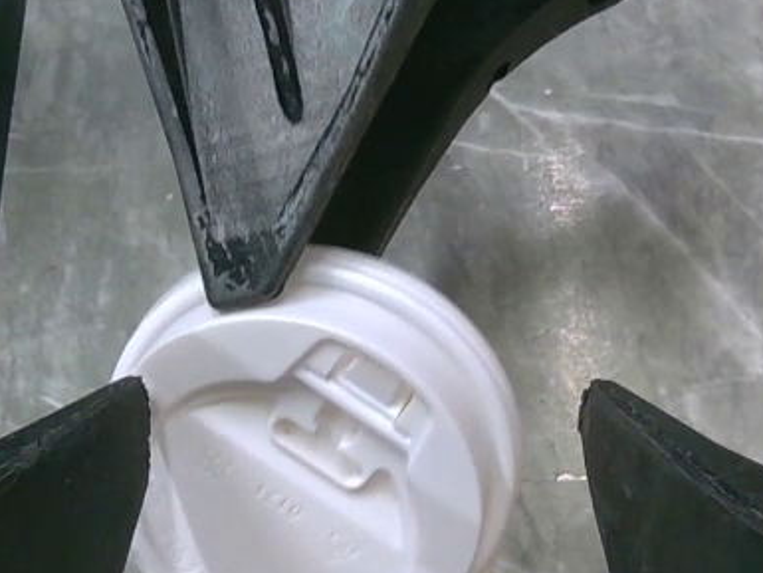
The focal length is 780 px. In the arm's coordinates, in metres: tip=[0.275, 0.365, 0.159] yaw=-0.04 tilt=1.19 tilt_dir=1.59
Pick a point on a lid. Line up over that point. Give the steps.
Lid: pixel (331, 451)
Going straight down, the gripper lands at: (365, 399)
Error right in the picture ≈ -0.007 m
Error up in the picture ≈ -0.010 m
Picture right, in the arm's axes = (cos(yaw), sin(yaw)) = (cos(-0.04), sin(-0.04)) = (0.999, -0.040)
Picture up, in the arm's axes = (-sin(yaw), cos(yaw)) = (0.040, 0.999)
Move = error right × picture right + error up × picture up = -0.007 × (0.999, -0.040) + (-0.010) × (0.040, 0.999) = (-0.007, -0.010) m
Goal = tip + move = (0.275, 0.365) + (-0.007, -0.010) = (0.268, 0.355) m
Length of the move = √((-0.007)² + (-0.010)²) = 0.012 m
Lined up before the move (within 0.02 m)? 0.012 < 0.02, so yes
